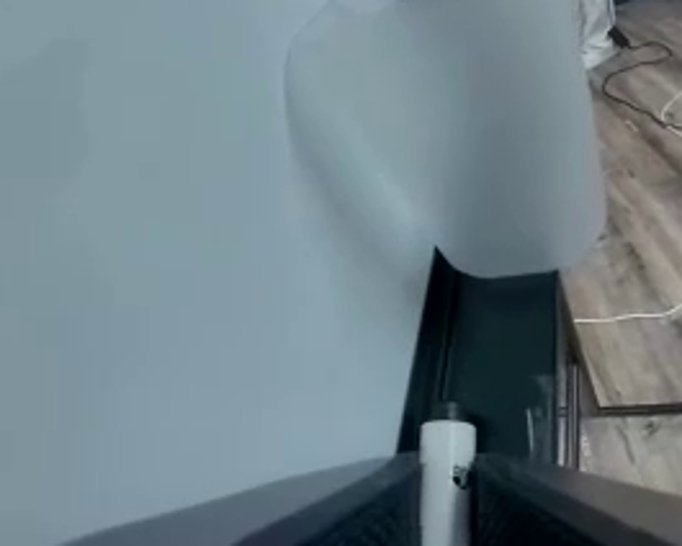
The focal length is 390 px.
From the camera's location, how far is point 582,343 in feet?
2.85

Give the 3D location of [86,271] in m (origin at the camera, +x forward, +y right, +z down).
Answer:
(0.065, -0.044, 0.000)

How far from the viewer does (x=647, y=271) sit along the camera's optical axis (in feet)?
2.77

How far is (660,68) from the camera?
119.1cm

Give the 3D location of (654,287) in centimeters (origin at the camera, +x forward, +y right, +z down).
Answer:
(80.9, 81.8, 4.3)

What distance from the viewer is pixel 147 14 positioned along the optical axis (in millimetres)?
74

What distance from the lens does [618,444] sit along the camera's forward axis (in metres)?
0.69

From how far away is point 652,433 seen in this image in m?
0.65

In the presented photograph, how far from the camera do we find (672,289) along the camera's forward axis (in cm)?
77.1

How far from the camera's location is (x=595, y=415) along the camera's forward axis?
0.72m

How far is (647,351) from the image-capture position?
746mm
